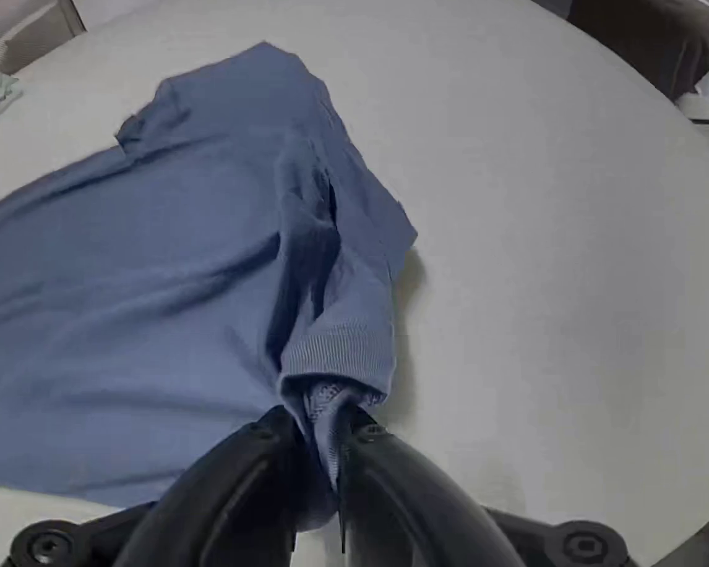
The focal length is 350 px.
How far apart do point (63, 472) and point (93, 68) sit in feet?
2.39

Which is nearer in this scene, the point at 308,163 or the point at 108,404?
the point at 108,404

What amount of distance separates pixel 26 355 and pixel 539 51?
0.59 meters

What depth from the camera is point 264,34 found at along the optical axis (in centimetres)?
40.4

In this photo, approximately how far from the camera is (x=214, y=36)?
1.424 ft

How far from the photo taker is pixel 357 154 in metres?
0.24

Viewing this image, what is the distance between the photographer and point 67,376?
161 millimetres

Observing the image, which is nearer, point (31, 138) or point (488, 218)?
point (488, 218)

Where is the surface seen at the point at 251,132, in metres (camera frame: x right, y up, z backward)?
(-0.081, 0.119, -0.253)

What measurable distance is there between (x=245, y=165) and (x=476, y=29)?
37.0 centimetres

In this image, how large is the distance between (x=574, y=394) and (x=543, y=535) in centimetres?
11.6

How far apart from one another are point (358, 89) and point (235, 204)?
16.9cm

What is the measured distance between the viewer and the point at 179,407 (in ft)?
0.52

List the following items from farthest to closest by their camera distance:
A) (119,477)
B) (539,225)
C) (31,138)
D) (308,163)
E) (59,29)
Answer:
1. (59,29)
2. (31,138)
3. (308,163)
4. (539,225)
5. (119,477)

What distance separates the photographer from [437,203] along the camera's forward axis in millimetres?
216

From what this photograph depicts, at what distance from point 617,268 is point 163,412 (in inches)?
10.81

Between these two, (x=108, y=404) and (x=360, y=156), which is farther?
(x=360, y=156)

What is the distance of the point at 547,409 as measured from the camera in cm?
15.3

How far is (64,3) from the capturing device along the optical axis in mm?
1334

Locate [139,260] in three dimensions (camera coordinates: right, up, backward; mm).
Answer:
(-147, 14, -211)

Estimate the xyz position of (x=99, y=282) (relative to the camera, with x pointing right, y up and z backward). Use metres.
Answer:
(-0.179, -0.002, -0.205)

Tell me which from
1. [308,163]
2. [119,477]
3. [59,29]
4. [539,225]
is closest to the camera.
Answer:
[119,477]

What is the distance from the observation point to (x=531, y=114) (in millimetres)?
261
